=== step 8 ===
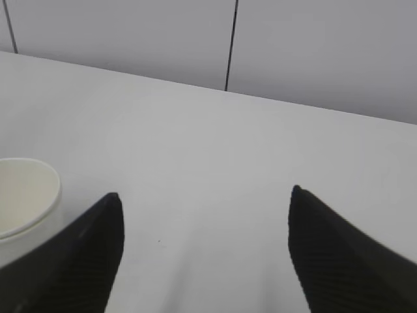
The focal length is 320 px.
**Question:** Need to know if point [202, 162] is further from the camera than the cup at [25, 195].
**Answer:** Yep

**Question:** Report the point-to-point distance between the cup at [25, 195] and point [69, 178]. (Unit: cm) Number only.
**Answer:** 10.5

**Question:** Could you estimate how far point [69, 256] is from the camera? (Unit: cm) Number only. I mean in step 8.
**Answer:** 7.8

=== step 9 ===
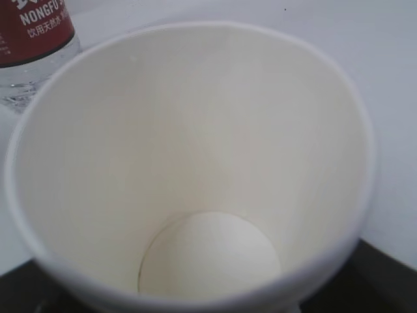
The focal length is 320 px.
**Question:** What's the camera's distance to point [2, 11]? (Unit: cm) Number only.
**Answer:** 17.8

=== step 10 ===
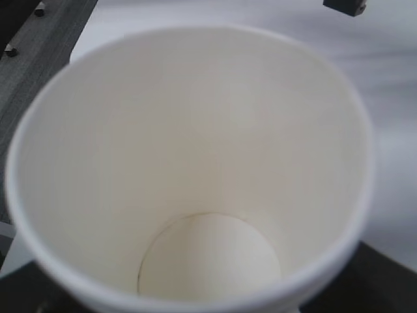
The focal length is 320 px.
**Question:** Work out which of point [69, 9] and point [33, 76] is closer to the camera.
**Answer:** point [33, 76]

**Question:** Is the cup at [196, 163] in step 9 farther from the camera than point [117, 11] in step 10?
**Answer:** Nope

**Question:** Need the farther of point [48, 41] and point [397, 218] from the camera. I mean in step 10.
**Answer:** point [48, 41]

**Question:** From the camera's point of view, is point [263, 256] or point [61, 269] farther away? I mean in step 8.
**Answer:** point [263, 256]

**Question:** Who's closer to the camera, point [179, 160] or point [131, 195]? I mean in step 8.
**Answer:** point [131, 195]

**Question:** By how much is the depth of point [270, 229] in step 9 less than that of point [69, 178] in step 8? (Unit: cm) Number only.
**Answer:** 21.7

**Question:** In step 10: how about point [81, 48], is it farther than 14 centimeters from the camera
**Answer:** Yep

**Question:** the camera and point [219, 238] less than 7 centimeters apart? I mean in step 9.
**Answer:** Nope

